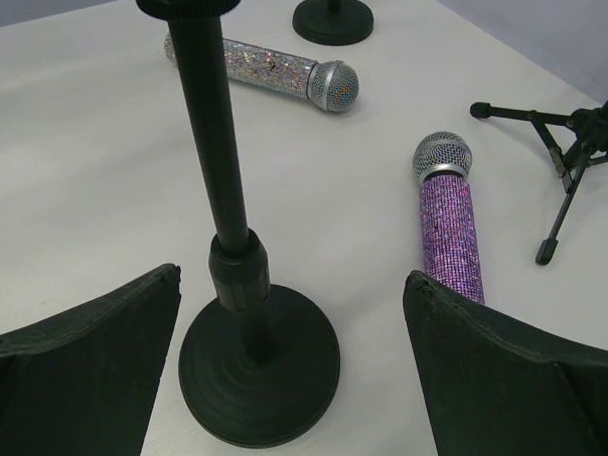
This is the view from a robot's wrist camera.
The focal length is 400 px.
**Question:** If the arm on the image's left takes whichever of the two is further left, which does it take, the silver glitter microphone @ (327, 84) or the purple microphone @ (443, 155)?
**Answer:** the silver glitter microphone

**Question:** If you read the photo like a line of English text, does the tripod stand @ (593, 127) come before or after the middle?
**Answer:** after

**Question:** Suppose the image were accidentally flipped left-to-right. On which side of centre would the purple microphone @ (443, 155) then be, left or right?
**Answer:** left

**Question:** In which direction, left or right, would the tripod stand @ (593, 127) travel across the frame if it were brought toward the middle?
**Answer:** left

